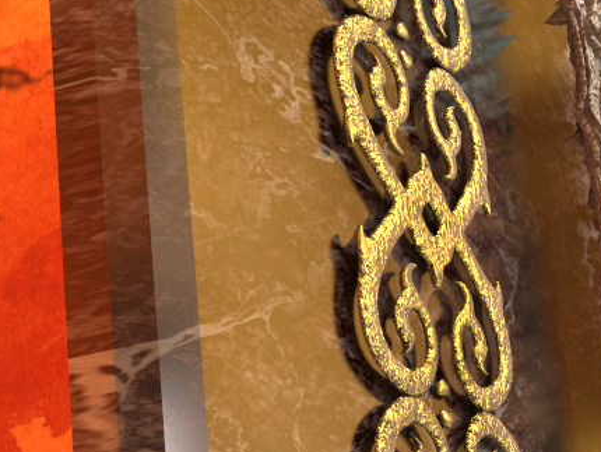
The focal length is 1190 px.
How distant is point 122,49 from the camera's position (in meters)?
0.87

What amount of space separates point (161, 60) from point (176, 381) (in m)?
0.23

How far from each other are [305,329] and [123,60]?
0.22 meters

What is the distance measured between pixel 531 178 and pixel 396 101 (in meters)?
0.26

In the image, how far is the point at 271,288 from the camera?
2.95ft

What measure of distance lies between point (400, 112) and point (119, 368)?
0.41 meters

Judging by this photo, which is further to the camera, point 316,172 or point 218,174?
point 316,172

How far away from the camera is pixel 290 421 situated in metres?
0.87

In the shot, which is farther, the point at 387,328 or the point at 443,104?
the point at 443,104

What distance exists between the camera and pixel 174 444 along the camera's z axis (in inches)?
30.8

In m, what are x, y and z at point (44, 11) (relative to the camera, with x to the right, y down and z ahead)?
(-0.17, -0.14, 0.90)

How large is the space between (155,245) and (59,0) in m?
0.19

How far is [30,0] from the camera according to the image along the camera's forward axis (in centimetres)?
91

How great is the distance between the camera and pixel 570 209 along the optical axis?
1.40 meters

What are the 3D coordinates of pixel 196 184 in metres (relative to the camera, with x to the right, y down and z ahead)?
(-0.07, -0.03, 0.87)

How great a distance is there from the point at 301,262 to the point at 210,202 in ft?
0.32

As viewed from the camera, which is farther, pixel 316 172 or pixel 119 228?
pixel 316 172

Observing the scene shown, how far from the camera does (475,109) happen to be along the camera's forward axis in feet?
4.14

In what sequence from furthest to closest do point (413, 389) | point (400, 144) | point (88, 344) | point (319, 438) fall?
point (400, 144) → point (413, 389) → point (319, 438) → point (88, 344)

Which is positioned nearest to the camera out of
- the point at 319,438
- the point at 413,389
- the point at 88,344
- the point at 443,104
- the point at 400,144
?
the point at 88,344

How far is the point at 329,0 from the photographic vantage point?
1084 millimetres

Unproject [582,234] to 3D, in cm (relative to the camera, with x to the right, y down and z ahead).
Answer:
(32, 0, 140)

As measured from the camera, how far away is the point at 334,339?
0.94 metres
